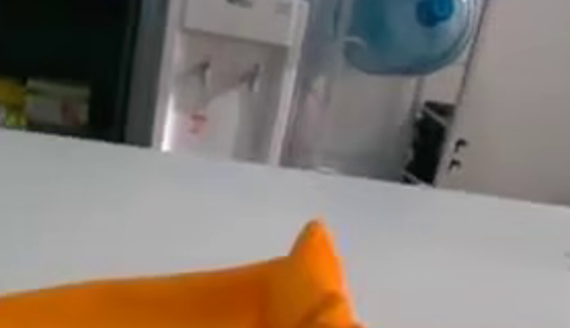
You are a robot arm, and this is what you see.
Of the two, the spot at (x=511, y=162) and the spot at (x=423, y=306), the farther is the spot at (x=511, y=162).
Of the two, the spot at (x=132, y=78) and the spot at (x=509, y=191), the farther is the spot at (x=509, y=191).
Of the two, the spot at (x=331, y=68) and the spot at (x=425, y=37), the farther is the spot at (x=331, y=68).
The scene depth at the spot at (x=42, y=91) is one hundred sixty-six centimetres.
The real-world distance between the spot at (x=423, y=306) and the spot at (x=42, y=91) is approximately one hundred forty-five centimetres.
A straight line from the spot at (x=509, y=191) to the spot at (x=511, y=162) would be ten centimetres long.
The spot at (x=132, y=78) lies at a distance from the spot at (x=425, y=37) of about sixty-eight centimetres.
